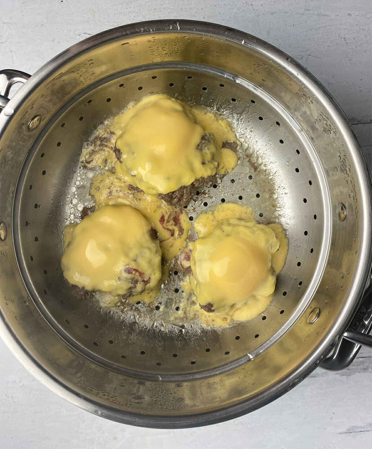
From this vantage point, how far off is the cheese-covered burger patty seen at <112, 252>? Maybe 29.8 centimeters.
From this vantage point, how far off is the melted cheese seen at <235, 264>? Maybe 29.8 centimeters.
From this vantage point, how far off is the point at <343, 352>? Maybe 30.0 centimeters.
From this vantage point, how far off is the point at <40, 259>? Maybe 32.2 centimeters.
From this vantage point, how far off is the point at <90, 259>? Maybe 29.8 centimeters.
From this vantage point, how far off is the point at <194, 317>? Maybe 33.8 centimeters.
